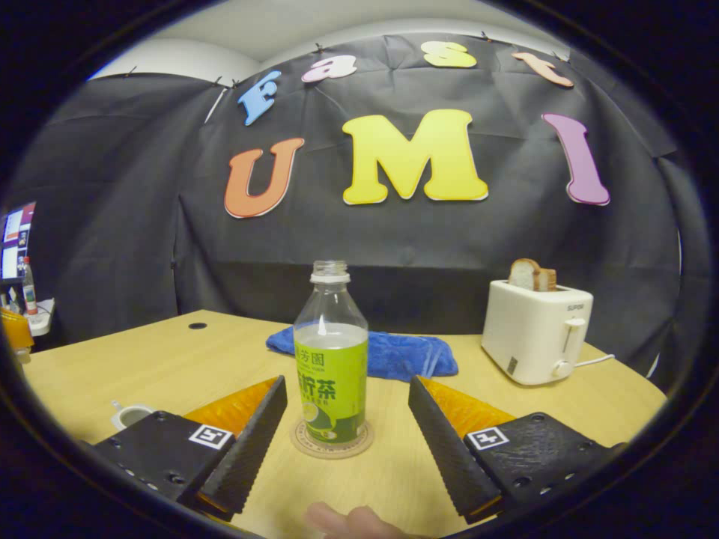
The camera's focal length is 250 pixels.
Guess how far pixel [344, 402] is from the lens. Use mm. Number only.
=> 157
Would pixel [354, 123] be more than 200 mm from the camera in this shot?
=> yes
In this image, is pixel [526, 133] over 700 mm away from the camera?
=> no
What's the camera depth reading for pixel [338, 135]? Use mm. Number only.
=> 580
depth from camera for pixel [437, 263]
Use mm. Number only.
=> 477
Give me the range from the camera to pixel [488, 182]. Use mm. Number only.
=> 420
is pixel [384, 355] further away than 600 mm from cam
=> no
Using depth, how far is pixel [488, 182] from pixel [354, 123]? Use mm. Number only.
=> 396
